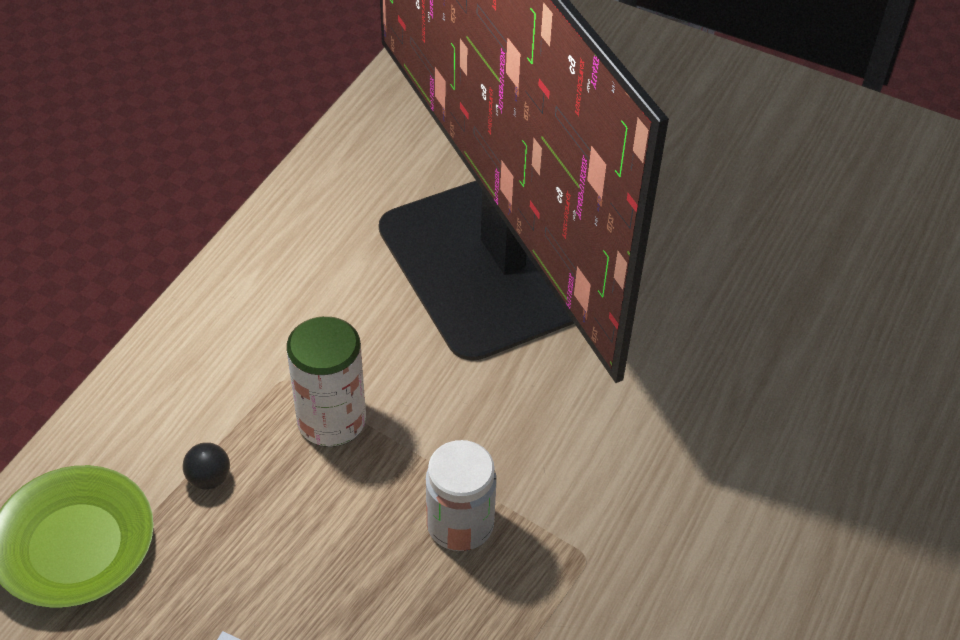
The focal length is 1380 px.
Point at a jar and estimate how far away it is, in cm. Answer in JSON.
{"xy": [460, 495], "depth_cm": 115.8}
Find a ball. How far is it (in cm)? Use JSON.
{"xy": [206, 465], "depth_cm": 123.7}
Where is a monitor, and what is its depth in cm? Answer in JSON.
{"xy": [534, 171], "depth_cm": 122.4}
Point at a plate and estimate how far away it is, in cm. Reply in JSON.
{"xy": [73, 535], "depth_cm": 123.0}
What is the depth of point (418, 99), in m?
1.606
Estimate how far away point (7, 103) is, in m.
2.764
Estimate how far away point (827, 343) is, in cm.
139.2
